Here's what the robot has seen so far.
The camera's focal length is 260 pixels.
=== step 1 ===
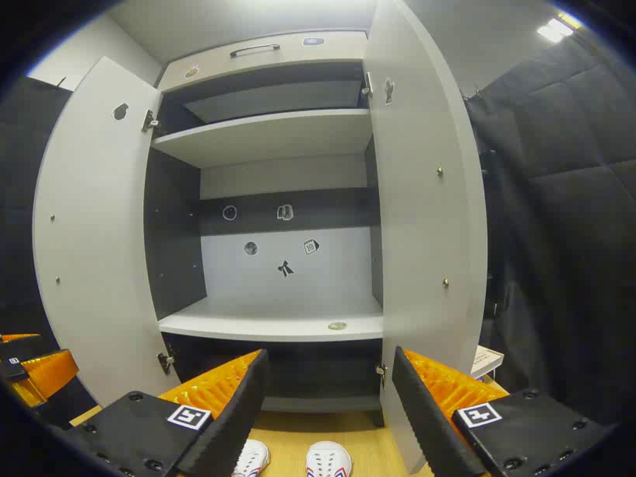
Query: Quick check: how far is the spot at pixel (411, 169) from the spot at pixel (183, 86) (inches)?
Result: 22.1 inches
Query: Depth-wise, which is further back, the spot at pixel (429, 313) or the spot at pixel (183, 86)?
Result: the spot at pixel (183, 86)
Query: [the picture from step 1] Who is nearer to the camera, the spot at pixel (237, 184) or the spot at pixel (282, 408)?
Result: the spot at pixel (282, 408)
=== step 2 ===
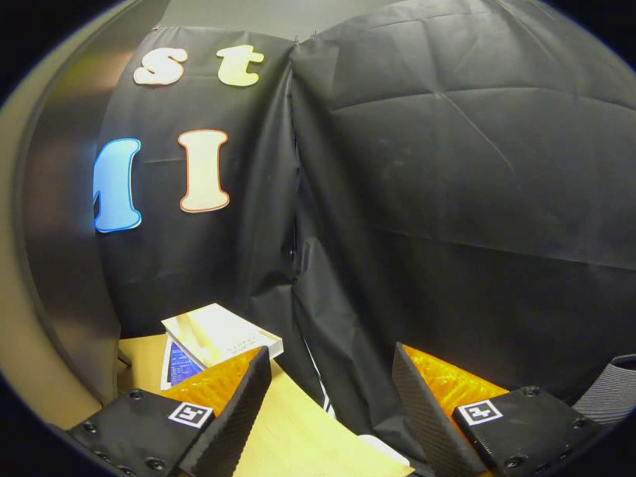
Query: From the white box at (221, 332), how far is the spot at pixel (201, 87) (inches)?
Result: 33.1 inches
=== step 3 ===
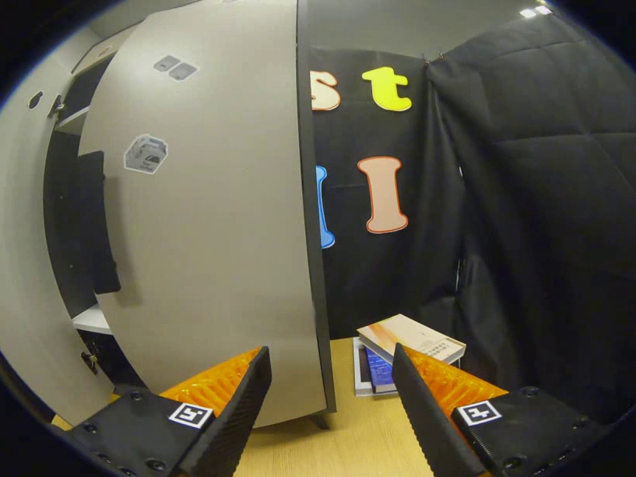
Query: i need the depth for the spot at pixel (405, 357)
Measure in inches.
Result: 4.6 inches
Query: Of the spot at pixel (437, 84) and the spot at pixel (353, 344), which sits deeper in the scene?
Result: the spot at pixel (437, 84)
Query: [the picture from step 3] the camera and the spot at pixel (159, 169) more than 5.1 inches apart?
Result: yes
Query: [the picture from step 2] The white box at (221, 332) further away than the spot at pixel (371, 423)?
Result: no
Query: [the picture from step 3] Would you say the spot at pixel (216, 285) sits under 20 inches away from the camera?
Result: yes
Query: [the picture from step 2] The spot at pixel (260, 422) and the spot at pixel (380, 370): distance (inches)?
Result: 18.1 inches
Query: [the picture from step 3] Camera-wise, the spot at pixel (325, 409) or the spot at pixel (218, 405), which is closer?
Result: the spot at pixel (218, 405)
